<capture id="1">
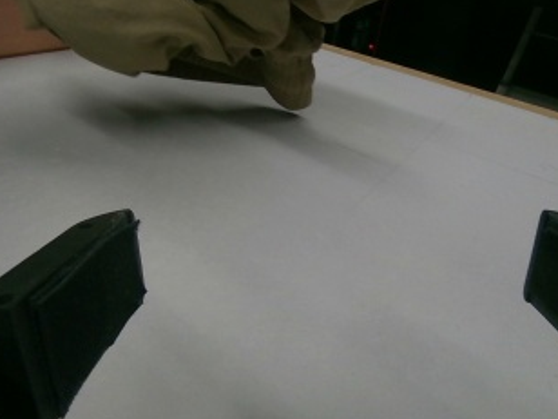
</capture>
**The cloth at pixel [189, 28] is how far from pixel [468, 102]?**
roughly 28.7 cm

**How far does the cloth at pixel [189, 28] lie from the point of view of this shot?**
roughly 23.7 cm

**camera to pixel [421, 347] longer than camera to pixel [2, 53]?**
no

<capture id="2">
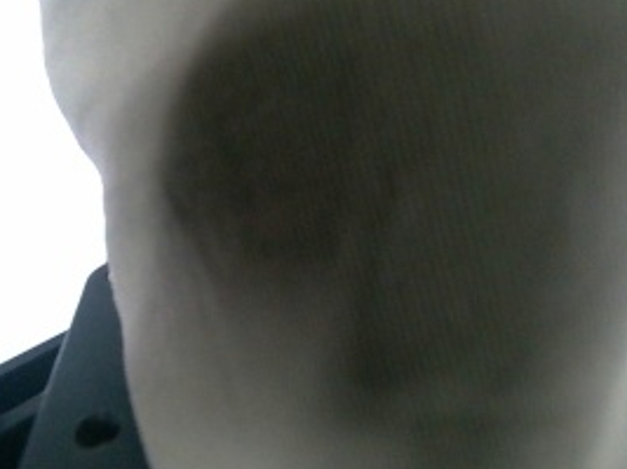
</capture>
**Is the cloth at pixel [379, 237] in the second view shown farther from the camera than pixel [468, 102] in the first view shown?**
no

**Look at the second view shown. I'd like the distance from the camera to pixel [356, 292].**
roughly 5.1 cm

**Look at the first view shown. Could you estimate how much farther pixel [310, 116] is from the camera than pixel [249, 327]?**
roughly 16.8 cm

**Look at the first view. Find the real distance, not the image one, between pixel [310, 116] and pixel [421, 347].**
roughly 21.5 cm

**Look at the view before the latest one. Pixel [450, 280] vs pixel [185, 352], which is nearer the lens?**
pixel [185, 352]

